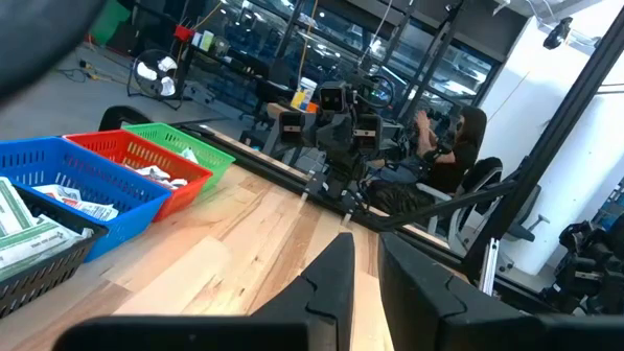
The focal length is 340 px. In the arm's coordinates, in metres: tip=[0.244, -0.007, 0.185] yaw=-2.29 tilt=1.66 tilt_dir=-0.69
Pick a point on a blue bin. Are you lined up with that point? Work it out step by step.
Blue bin: at (40, 161)
Spot straight below the gripper: below the picture
Error right in the picture ≈ -0.308 m
Error up in the picture ≈ 0.271 m
Picture right, in the arm's axes = (cos(yaw), sin(yaw)) = (cos(-2.29), sin(-2.29)) = (-0.659, -0.752)
Picture up, in the arm's axes = (-sin(yaw), cos(yaw)) = (0.752, -0.659)
Move = error right × picture right + error up × picture up = -0.308 × (-0.659, -0.752) + 0.271 × (0.752, -0.659) = (0.407, 0.053) m
Goal = tip + move = (0.244, -0.007) + (0.407, 0.053) = (0.651, 0.046) m
Distance to move = √(0.407² + 0.053²) = 0.410 m
Lined up (within 0.02 m)? 0.410 ≥ 0.02, so no
